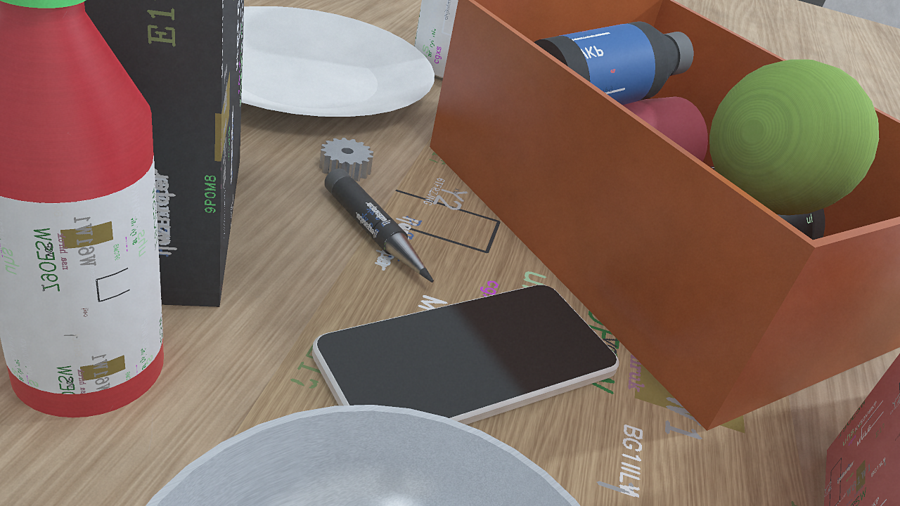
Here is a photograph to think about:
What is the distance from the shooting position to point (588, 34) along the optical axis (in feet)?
1.608

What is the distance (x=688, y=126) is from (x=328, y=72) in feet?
0.996

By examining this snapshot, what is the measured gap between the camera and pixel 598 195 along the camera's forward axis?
16.86 inches

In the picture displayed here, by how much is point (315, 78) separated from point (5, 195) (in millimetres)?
399

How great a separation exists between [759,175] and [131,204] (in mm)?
298

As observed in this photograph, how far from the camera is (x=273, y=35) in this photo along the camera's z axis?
0.679m

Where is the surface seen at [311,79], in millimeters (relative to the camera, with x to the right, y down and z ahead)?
(-117, -146, 629)

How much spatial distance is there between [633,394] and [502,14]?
11.33 inches

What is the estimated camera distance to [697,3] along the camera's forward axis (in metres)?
1.086

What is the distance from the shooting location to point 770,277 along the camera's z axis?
340 millimetres

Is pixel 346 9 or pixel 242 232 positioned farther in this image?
pixel 346 9

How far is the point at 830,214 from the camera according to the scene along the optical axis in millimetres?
518

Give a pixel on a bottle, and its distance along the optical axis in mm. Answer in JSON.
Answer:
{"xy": [624, 58], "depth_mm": 487}

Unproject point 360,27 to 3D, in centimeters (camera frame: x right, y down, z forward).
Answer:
(-8.5, -21.4, 70.6)

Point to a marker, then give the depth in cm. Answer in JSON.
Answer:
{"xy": [374, 220], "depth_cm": 45.9}

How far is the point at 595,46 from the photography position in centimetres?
48.1

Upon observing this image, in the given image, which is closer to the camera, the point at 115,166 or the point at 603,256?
the point at 115,166

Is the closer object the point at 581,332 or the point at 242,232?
the point at 581,332

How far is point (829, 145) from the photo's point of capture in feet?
1.195
